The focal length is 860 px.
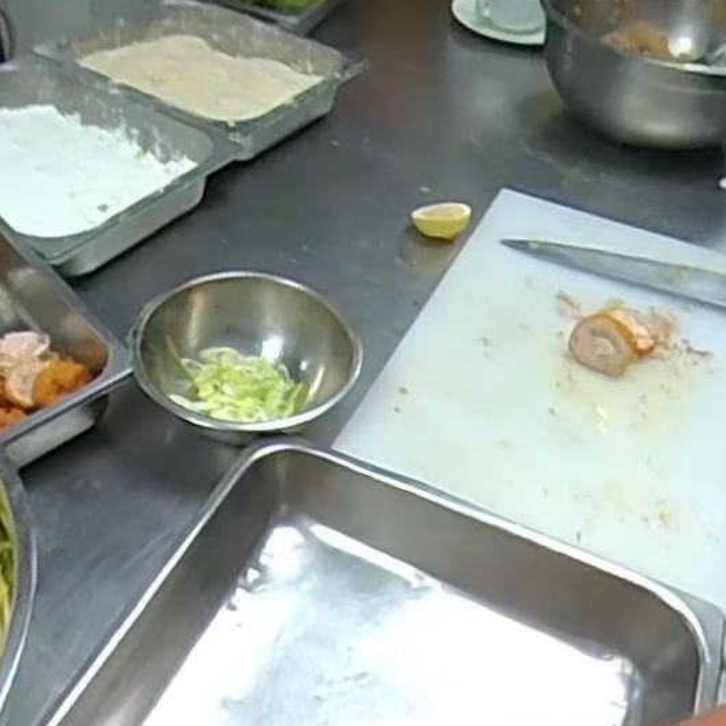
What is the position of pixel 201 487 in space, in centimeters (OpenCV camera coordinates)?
(-13.0, 10.0, 69.2)

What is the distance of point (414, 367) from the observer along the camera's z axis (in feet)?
2.393

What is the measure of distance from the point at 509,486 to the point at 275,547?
0.592ft

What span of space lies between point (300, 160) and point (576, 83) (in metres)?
0.347

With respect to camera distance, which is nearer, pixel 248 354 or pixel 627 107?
pixel 248 354

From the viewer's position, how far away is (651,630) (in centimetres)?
53.3

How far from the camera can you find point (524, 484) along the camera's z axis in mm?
650

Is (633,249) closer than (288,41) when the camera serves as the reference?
Yes

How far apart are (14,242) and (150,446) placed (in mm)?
224

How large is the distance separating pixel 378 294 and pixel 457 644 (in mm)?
363

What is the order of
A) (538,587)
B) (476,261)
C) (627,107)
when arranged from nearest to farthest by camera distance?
(538,587) < (476,261) < (627,107)

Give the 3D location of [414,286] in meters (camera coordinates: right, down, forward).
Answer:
(0.050, -0.075, 0.841)

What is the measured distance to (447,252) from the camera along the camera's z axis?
90.6cm

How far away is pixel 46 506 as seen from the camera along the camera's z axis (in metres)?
0.622

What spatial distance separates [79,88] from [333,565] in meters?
0.693

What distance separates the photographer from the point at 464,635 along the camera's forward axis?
1.899 ft

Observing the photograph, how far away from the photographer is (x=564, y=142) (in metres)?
1.112

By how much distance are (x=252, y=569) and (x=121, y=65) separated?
77.9 centimetres

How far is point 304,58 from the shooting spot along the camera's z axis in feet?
3.771

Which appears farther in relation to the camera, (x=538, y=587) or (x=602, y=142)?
(x=602, y=142)

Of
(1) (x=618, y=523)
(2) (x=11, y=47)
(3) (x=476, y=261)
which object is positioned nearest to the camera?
(1) (x=618, y=523)

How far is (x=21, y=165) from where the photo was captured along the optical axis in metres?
0.953

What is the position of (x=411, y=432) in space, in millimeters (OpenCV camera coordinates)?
(38, 54, 676)
